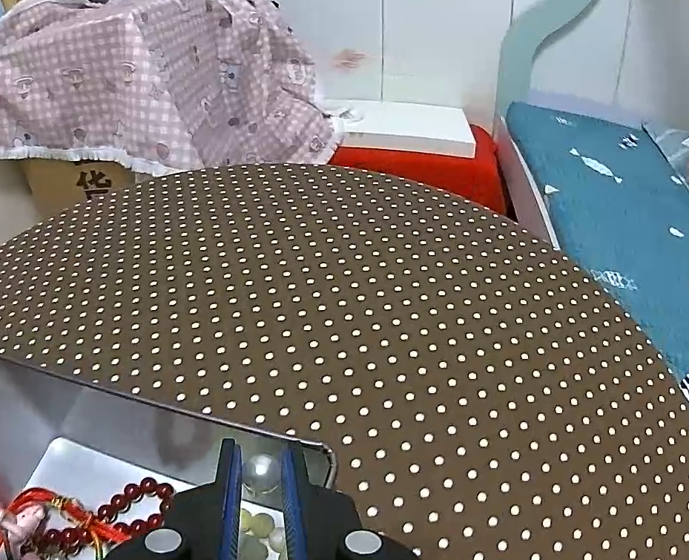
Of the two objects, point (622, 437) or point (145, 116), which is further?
point (145, 116)

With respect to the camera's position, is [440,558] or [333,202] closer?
[440,558]

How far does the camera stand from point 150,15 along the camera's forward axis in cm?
71.7

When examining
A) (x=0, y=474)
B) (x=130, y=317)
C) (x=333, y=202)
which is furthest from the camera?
(x=333, y=202)

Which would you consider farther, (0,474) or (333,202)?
(333,202)

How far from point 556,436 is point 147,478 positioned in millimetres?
191

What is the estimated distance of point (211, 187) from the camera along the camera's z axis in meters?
0.367

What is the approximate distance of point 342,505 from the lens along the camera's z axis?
0.298ft

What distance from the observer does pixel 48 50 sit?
70.6 centimetres

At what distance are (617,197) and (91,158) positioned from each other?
119.9 centimetres

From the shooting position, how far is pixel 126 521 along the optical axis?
152mm

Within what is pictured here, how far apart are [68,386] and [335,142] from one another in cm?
117.4

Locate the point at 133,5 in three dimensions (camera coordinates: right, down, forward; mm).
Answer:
(-407, -607, 778)

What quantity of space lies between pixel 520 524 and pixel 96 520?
6.97 inches

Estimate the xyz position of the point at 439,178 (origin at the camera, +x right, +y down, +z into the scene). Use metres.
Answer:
(0.266, -0.280, 1.226)

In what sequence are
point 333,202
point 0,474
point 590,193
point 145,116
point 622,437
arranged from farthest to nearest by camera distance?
point 590,193, point 145,116, point 333,202, point 622,437, point 0,474

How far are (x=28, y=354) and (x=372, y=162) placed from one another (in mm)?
1106

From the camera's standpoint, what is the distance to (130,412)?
143 mm

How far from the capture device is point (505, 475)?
18.2 cm

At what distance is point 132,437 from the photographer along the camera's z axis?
0.156m

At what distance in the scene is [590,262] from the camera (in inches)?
30.32

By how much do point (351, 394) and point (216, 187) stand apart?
0.751 ft

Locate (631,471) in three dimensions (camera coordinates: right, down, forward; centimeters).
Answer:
(14.7, 8.5, 18.0)
